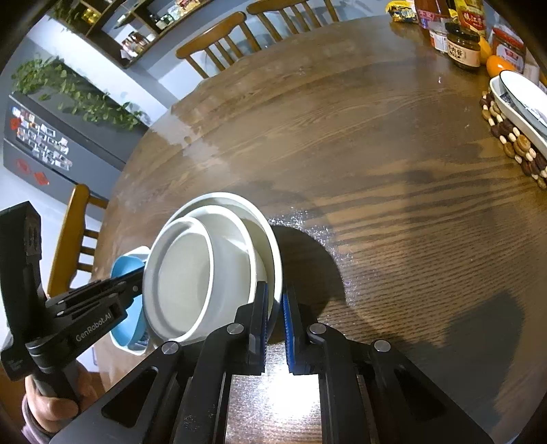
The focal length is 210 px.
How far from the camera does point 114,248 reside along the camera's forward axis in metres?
0.372

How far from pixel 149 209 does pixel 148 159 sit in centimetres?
20.3

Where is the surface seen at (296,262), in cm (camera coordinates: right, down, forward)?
(2.0, 2.4, 17.0)

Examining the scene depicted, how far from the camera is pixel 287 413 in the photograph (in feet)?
0.405

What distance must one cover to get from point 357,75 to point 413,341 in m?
0.314

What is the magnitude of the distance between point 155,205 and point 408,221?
36.2 centimetres

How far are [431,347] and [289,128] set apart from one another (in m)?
0.260

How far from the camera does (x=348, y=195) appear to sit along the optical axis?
6.61 inches

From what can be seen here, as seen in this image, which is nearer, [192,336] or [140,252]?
[192,336]

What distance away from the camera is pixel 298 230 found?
0.179m

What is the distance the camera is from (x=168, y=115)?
51.8 cm

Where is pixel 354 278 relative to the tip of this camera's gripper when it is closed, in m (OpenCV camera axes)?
(0.059, -0.004, 0.014)

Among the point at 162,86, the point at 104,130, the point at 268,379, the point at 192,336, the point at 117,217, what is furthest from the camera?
the point at 162,86

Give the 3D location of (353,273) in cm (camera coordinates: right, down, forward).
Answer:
(6.0, 3.0, 14.5)

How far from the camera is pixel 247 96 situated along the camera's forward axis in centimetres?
31.5

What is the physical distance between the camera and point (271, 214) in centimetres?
19.8

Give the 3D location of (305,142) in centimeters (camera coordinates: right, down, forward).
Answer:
(3.7, -9.8, 21.0)

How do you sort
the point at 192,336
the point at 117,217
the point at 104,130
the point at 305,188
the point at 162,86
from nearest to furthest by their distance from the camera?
the point at 192,336
the point at 305,188
the point at 117,217
the point at 104,130
the point at 162,86

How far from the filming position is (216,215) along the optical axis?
0.147m

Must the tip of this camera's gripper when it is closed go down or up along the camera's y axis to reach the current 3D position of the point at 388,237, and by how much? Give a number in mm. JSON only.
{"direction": "up", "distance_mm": 34}

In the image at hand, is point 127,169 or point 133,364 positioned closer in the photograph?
point 133,364

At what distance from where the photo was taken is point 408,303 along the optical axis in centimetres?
11.8

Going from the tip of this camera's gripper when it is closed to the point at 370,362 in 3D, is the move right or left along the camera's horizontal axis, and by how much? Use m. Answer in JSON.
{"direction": "right", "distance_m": 0.035}

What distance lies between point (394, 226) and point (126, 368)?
413mm

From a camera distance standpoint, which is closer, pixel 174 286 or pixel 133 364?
pixel 174 286

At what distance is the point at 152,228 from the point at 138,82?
4.248 feet

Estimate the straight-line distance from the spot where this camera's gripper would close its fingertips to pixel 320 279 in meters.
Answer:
0.045
